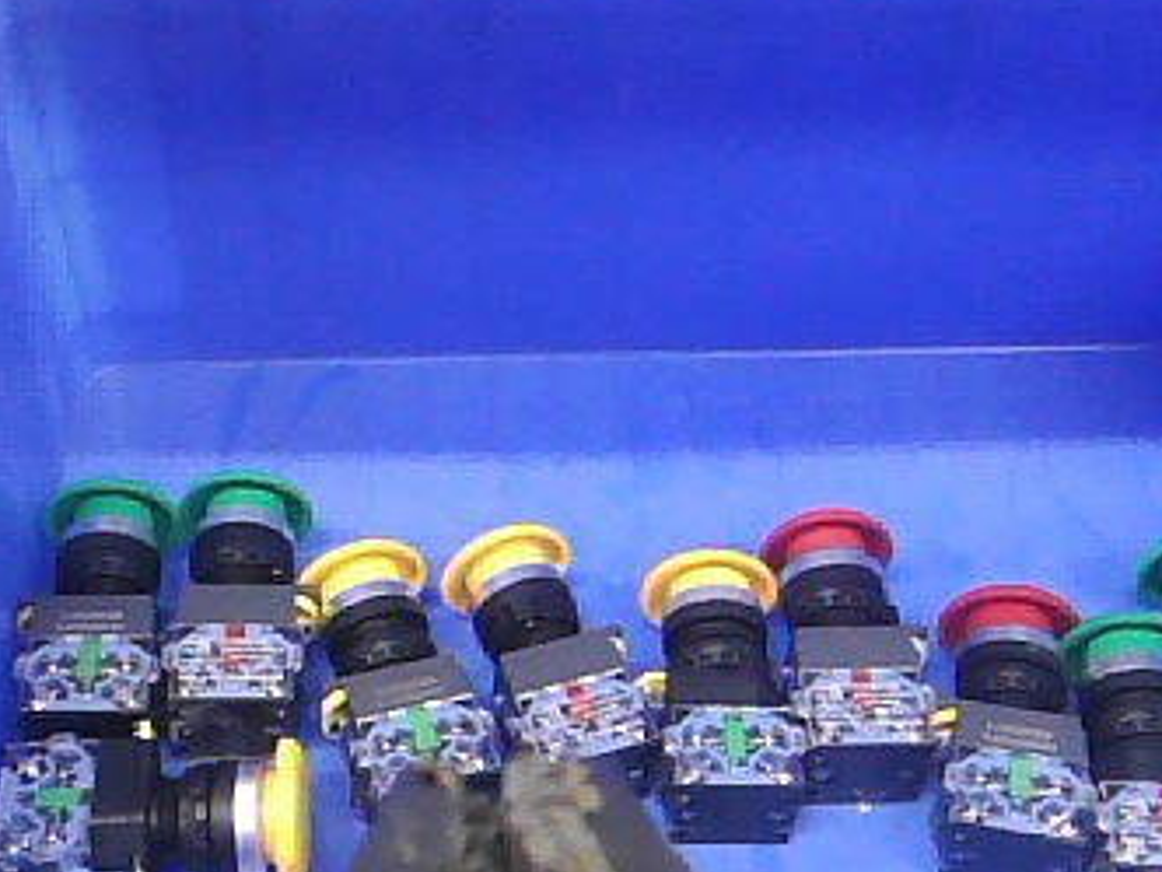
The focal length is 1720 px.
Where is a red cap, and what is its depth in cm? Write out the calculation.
Position in the image: (1009, 600)
Endpoints: (941, 621), (1073, 603)
Size in the image = √((1073 - 941)² + (621 - 603)²) = 133 px
Physical size ≈ 3.4 cm
Distance = focal length · physical size / size in the image = 1720 · 3.4 / 133 = 44.0 cm
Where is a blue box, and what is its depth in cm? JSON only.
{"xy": [1041, 222], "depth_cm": 54.0}
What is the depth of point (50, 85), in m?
0.481
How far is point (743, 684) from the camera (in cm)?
44.4
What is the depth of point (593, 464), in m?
0.540
